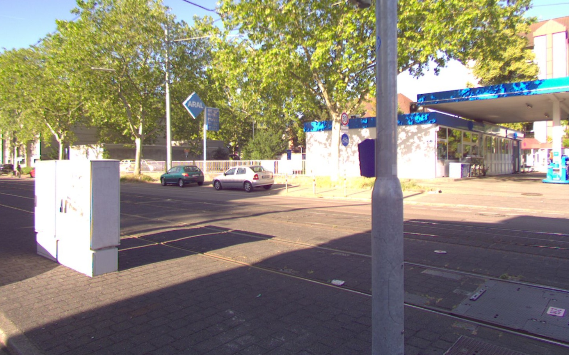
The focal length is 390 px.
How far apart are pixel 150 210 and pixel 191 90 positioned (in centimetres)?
2477

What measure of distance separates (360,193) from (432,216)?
27.9 feet

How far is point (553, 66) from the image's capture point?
48588mm

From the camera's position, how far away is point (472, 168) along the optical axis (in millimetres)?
24820

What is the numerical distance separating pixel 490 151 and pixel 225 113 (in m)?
37.4

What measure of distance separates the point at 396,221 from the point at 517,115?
2496 cm

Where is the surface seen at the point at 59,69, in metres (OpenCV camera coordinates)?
(-18.67, -8.69, 31.84)

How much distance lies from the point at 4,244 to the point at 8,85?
41.4 meters

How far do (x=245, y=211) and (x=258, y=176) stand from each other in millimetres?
10212

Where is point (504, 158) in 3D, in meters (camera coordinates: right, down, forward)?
(20.18, -1.69, 35.77)

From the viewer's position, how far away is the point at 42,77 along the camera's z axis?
1468 inches

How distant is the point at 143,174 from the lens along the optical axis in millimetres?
36821

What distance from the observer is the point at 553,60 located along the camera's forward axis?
48859mm

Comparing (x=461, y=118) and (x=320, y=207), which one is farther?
(x=461, y=118)

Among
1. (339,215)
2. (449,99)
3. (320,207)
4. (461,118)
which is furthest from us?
(461,118)

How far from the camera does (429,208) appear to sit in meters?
13.0

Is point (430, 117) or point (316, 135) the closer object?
point (430, 117)

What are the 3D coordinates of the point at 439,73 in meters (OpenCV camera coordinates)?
(8.20, -5.34, 20.33)

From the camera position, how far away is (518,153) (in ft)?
134

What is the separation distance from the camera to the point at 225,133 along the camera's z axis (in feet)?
170

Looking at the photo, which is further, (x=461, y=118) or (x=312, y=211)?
(x=461, y=118)

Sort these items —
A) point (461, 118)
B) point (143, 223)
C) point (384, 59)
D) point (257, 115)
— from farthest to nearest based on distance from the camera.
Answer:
point (257, 115)
point (461, 118)
point (143, 223)
point (384, 59)

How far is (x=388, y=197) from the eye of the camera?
16819 mm
